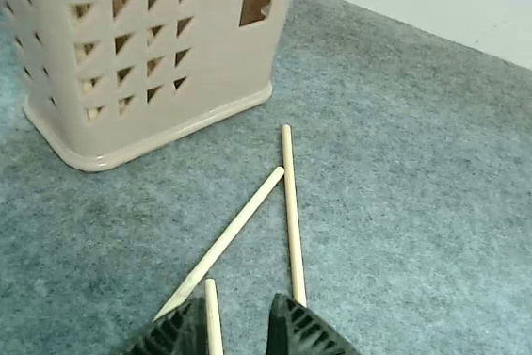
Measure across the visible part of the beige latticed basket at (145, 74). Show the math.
Actual size ≈ 15.2 cm
Edge pixels: (26, 85), (272, 85)
Apparent size = 272 - 26 = 246 px
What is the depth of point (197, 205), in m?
0.233
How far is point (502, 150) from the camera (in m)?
0.325
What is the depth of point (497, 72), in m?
0.386
